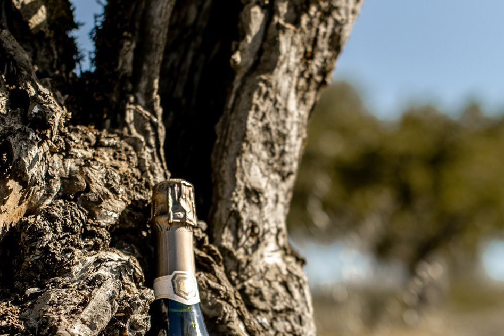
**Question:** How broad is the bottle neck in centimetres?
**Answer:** Approx. 2.9 cm

